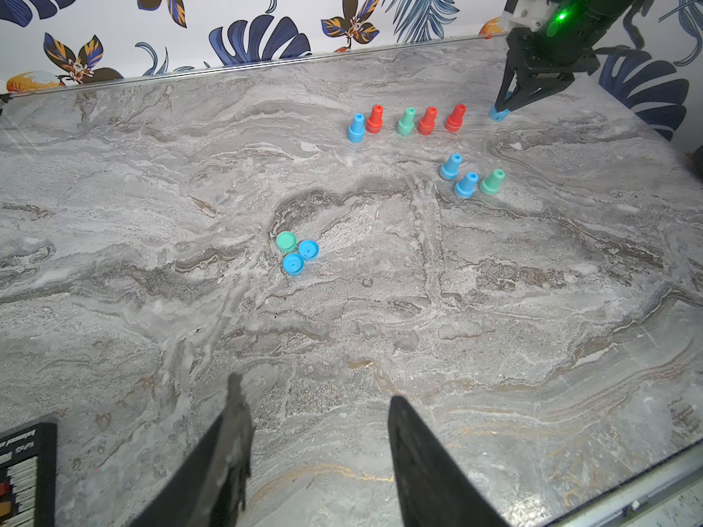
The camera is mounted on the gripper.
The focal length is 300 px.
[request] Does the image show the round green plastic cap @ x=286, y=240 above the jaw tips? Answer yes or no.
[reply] Yes.
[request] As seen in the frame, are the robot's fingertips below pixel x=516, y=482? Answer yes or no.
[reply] No.
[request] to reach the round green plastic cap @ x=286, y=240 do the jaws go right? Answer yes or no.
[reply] no
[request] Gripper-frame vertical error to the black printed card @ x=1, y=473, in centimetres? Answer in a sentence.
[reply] The up/down move of the end effector in its own frame that lines it up with the black printed card @ x=1, y=473 is 18.3 cm down.
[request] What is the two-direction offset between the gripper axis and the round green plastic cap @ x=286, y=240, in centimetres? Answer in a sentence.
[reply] To line the gripper up with the round green plastic cap @ x=286, y=240 in its own frame, it should move 4.2 cm left and 8.5 cm down.
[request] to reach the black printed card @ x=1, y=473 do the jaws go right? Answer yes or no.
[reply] no
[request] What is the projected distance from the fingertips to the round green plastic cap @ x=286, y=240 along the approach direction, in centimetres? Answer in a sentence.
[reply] The approach-axis offset between the TCP and the round green plastic cap @ x=286, y=240 is 28.8 cm.
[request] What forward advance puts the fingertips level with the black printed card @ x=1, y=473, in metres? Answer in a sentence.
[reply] Depth-wise, along the approach, the black printed card @ x=1, y=473 lies in front of the fingers by 0.079 m.
